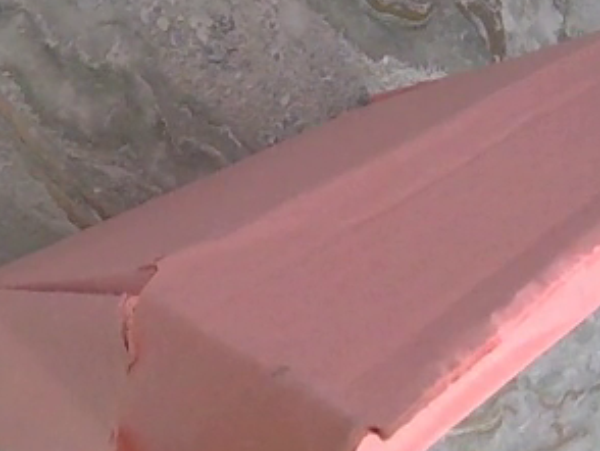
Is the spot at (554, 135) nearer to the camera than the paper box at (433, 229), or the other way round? The closer one is the paper box at (433, 229).
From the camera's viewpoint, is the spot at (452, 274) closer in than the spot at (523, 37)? Yes
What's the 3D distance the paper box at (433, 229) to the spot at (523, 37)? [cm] Straight line: 23.5 cm.
